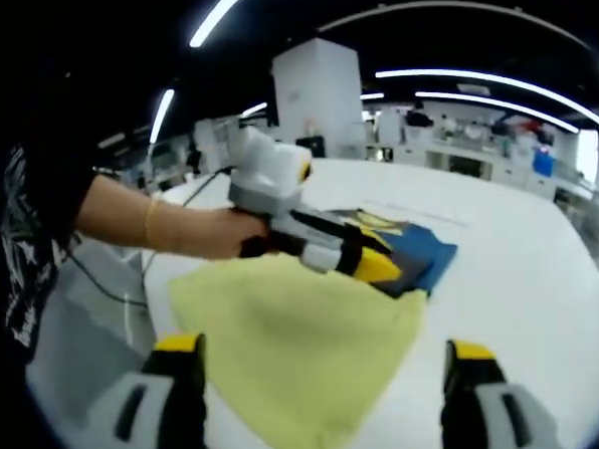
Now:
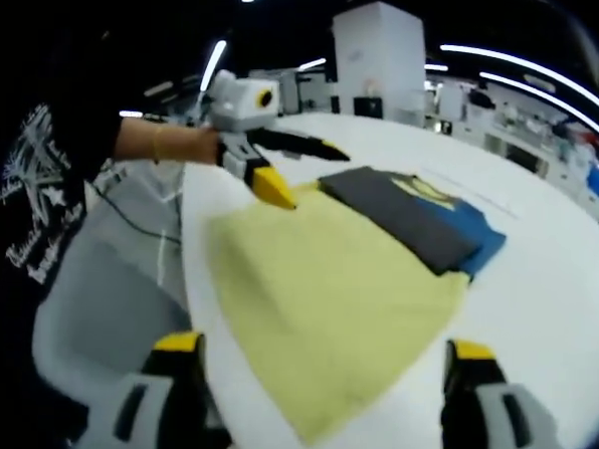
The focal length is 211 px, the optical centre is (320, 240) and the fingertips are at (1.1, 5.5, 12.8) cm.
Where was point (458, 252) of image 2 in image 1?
[411, 272]
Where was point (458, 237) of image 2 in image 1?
[410, 258]
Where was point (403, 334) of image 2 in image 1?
[373, 360]
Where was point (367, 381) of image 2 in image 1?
[348, 408]
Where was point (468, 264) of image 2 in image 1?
[423, 281]
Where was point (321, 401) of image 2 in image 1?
[309, 432]
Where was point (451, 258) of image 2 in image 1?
[406, 280]
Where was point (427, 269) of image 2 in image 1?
[384, 295]
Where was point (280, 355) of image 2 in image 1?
[261, 398]
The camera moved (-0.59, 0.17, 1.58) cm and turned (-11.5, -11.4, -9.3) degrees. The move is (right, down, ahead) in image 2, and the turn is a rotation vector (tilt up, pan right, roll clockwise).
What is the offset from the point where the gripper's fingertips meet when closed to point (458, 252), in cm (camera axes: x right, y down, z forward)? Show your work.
In image 1: (411, 272)
Lens distortion: too large to triangulate
Estimated depth ≈ 24.1 cm
Right of the camera ≈ 18.7 cm
Down from the camera ≈ 1.6 cm
From the fingertips = (right, down, depth) - fingertips = (18.7, 1.6, 24.1) - (1.1, 5.5, 12.8) = (17.6, -3.9, 11.3) cm
Between the fingers? no
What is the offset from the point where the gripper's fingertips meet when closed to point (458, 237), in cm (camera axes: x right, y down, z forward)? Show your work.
In image 1: (410, 258)
Lens distortion: too large to triangulate
Estimated depth ≈ 26.6 cm
Right of the camera ≈ 20.6 cm
Down from the camera ≈ -0.5 cm
From the fingertips = (right, down, depth) - fingertips = (20.6, -0.5, 26.6) - (1.1, 5.5, 12.8) = (19.5, -6.0, 13.8) cm
Between the fingers? no
